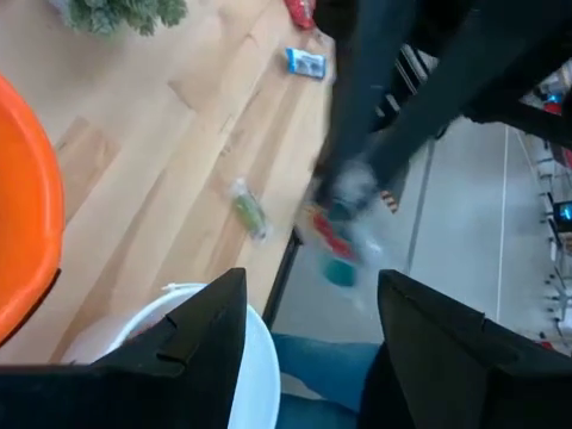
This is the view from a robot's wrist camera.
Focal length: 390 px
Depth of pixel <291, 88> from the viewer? Pixel <291, 88> is at a depth of 550 mm.
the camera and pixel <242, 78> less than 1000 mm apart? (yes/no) Yes
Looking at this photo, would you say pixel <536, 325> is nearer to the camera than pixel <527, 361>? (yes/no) No
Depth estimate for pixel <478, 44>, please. In this image, the depth of pixel <478, 44> is roughly 95 mm.
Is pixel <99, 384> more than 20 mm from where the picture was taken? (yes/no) Yes
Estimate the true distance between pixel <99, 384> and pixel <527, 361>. The distance separating pixel <99, 384> and pixel <527, 361> is roughly 60 mm.
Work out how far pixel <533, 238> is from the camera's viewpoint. The distance between the lens and pixel <533, 238> is 4928 mm.
